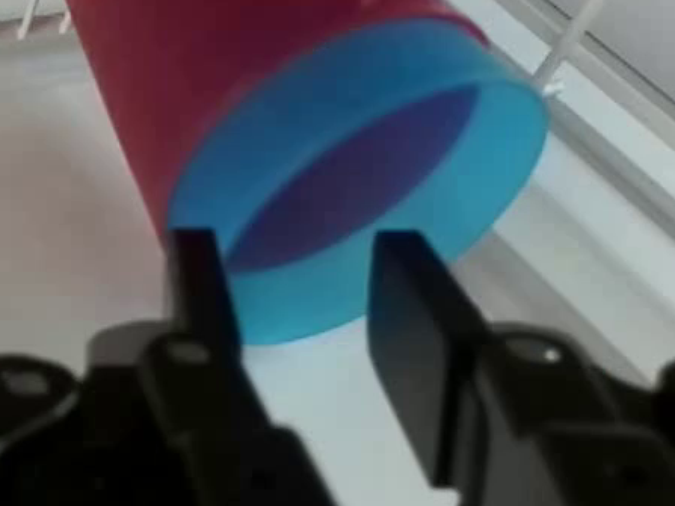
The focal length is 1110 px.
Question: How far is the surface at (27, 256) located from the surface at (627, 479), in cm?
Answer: Estimated: 16.0 cm.

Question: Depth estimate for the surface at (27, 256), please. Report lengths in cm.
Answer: Close to 23.5 cm.

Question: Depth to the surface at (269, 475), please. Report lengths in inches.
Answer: 3.9 in, roughly.

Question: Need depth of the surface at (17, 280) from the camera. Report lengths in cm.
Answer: It's roughly 23.0 cm from the lens.

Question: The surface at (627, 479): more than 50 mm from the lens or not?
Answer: yes

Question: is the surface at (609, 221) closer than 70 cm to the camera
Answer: yes

